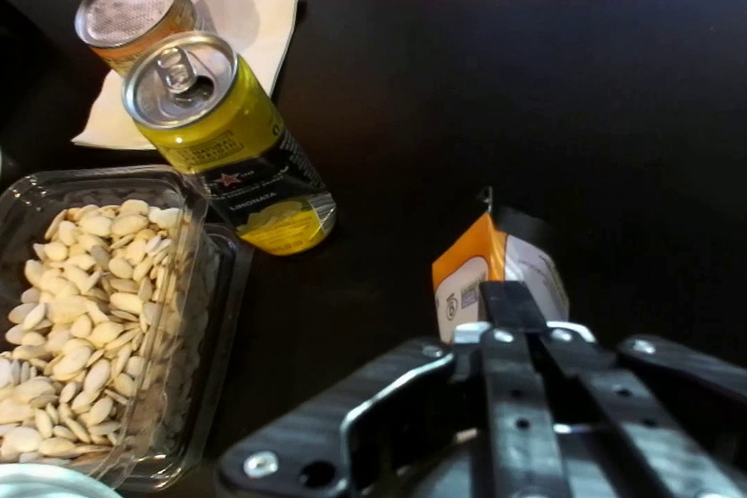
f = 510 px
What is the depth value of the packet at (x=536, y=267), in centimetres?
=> 18.3 centimetres
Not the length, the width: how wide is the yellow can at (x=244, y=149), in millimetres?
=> 55 millimetres
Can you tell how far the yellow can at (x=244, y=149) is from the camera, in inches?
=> 9.8 inches
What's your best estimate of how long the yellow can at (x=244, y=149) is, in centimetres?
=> 14.7 centimetres
